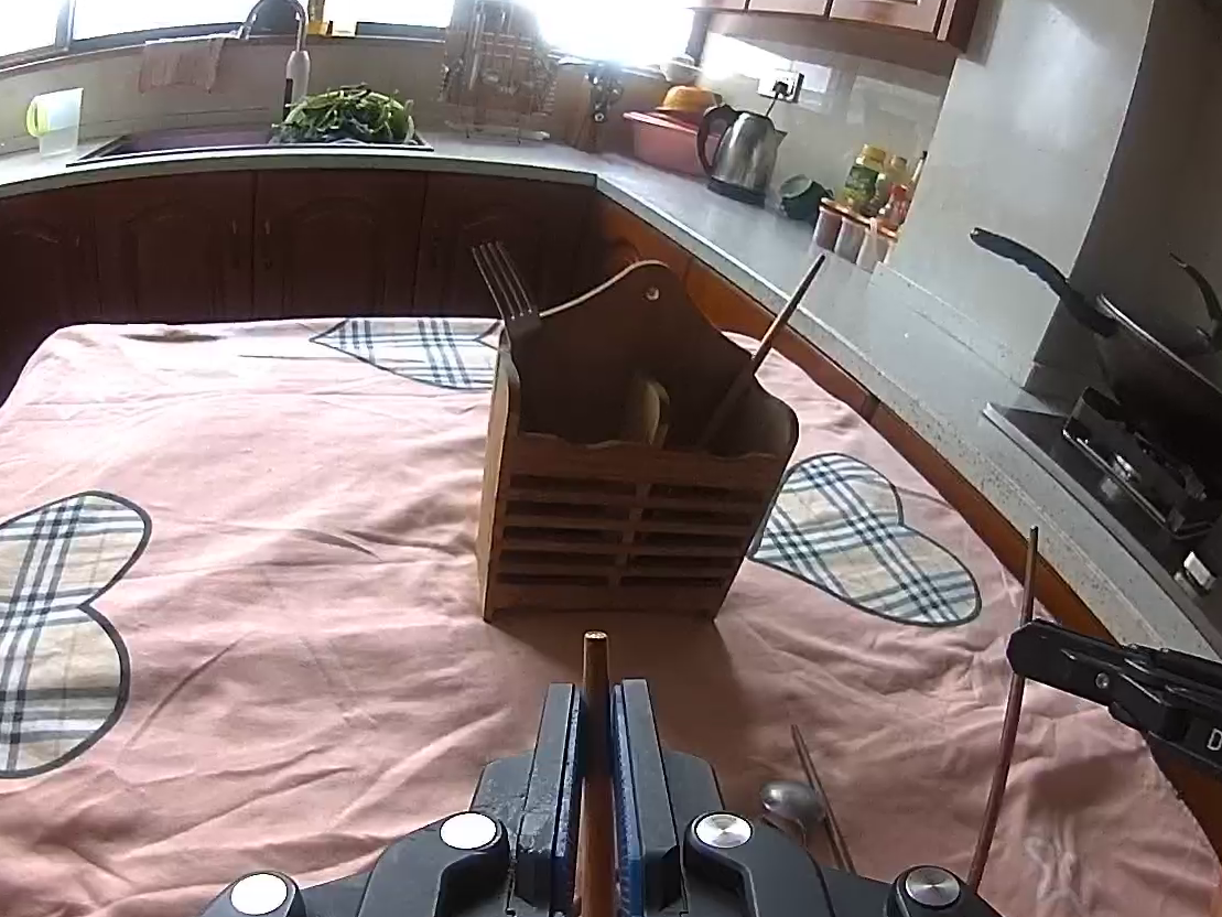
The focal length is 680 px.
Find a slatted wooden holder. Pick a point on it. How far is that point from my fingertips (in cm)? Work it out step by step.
Where the fingertips would meet: pixel (586, 705), depth ≈ 13.1 cm
Slatted wooden holder: pixel (633, 510), depth ≈ 33.9 cm
Forward = object depth - fingertip depth = 33.9 - 13.1 = 20.8 cm
Right of the fingertips ≈ 2.3 cm
Down from the fingertips ≈ -4.3 cm
Straight-line distance = √(forward² + right² + down²) = √(20.8² + 2.3² + (-4.3)²) = 21.4 cm
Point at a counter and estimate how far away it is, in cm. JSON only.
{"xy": [510, 163], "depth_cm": 125.6}
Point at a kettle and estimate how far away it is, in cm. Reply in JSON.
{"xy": [741, 149], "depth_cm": 139.8}
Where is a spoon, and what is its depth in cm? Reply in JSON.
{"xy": [792, 801], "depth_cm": 30.3}
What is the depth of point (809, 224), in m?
1.405
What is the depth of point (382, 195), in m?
1.207
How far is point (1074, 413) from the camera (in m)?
0.652
